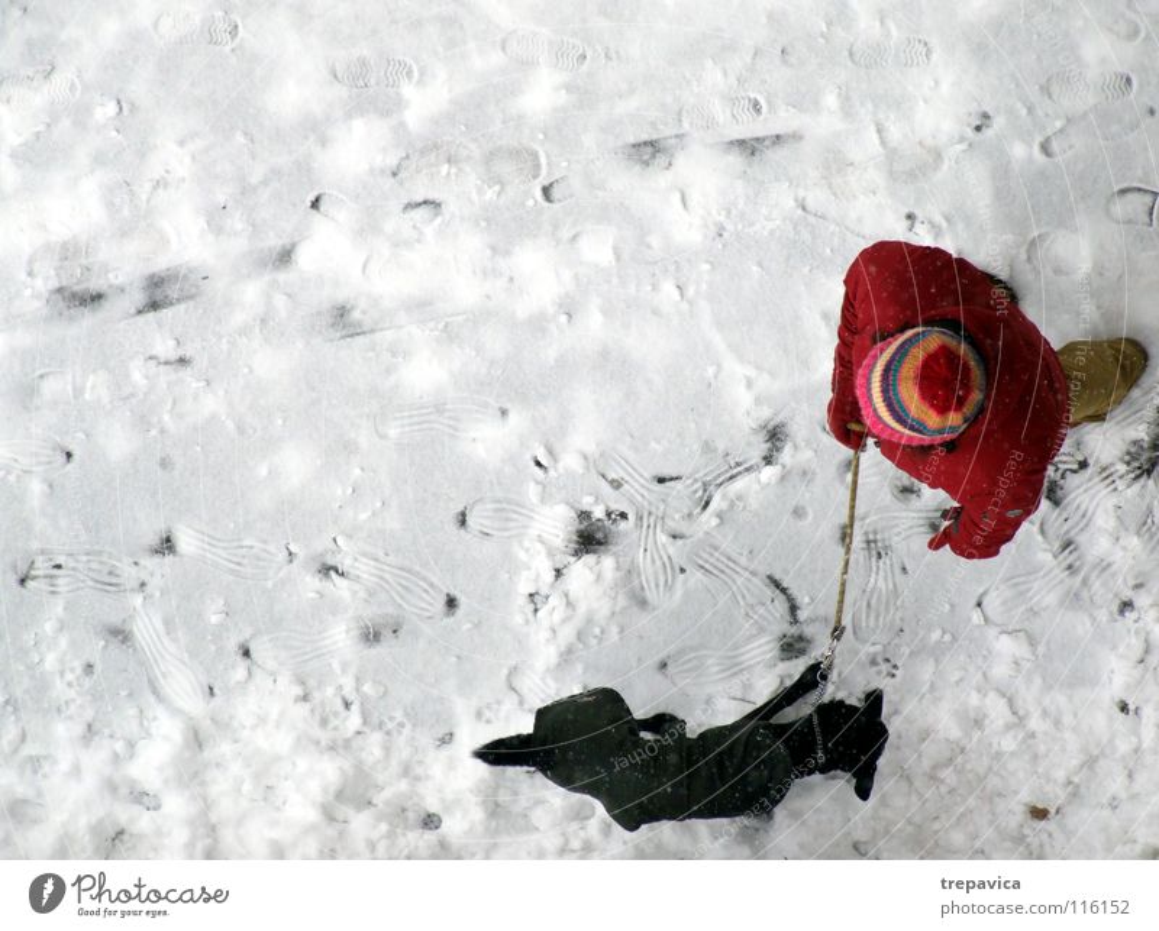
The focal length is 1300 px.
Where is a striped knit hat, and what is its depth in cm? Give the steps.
Pixel: (920, 387)
Edge pixels: (861, 411), (981, 362)
Apparent size = sqrt((981 - 861)^2 + (411 - 362)^2) = 130 px
Physical size ≈ 22.2 cm
Depth = focal length * physical size / apparent size = 1300 * 22.2 / 130 = 222.0 cm
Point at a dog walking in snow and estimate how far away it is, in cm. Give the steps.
Pixel: (701, 762)
Edge pixels: (481, 759), (884, 744)
Apparent size = sqrt((884 - 481)^2 + (759 - 744)^2) = 403 px
Physical size ≈ 86.7 cm
Depth = focal length * physical size / apparent size = 1300 * 86.7 / 403 = 279.7 cm
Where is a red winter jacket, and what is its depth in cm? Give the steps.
Pixel: (1006, 410)
Edge pixels: (887, 242), (1023, 520)
Apparent size = sqrt((1023 - 887)^2 + (520 - 242)^2) = 309 px
Physical size ≈ 58.9 cm
Depth = focal length * physical size / apparent size = 1300 * 58.9 / 309 = 247.8 cm
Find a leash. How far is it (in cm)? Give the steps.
Pixel: (840, 604)
Edge pixels: (817, 766), (864, 427)
Apparent size = sqrt((864 - 817)^2 + (766 - 427)^2) = 342 px
Physical size ≈ 73.6 cm
Depth = focal length * physical size / apparent size = 1300 * 73.6 / 342 = 279.8 cm
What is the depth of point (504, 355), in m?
2.899
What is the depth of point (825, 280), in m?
2.889
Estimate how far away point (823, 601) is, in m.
2.887
